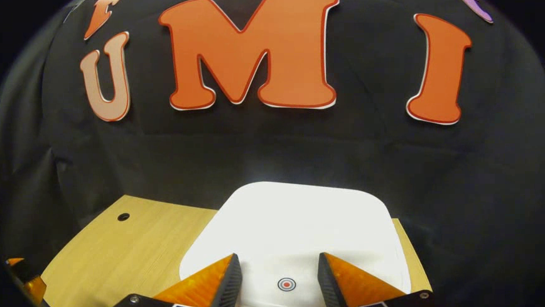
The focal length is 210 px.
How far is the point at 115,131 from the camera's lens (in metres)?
0.473

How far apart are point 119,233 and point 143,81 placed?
0.504 m

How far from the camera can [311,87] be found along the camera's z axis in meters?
0.330

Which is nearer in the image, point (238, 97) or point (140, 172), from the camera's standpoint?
point (238, 97)

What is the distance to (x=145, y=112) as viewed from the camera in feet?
1.367

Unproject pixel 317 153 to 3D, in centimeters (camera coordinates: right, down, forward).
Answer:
(9.2, 0.0, 40.8)

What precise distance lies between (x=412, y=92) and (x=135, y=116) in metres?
0.625

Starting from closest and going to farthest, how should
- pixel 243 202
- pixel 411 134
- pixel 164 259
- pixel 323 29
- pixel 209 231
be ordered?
pixel 209 231
pixel 243 202
pixel 323 29
pixel 411 134
pixel 164 259

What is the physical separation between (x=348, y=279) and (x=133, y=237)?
606mm

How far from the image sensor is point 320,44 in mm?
284

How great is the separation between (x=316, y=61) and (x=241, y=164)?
0.293 m

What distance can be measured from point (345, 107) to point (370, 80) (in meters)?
0.075

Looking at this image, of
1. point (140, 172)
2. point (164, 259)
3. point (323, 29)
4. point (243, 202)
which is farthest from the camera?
point (140, 172)

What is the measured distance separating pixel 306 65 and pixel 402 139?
0.820 ft

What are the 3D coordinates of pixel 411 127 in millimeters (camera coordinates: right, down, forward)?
(276, -68, 333)

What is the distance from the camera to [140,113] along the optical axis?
420 millimetres

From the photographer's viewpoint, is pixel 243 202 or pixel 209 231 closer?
pixel 209 231

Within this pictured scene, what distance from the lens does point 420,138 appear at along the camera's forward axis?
341 mm

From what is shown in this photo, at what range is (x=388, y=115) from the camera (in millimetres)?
332

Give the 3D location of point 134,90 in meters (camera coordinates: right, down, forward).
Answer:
(-0.331, -0.183, 0.384)

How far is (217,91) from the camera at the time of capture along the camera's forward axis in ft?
1.182

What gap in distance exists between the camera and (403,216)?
18.67 inches
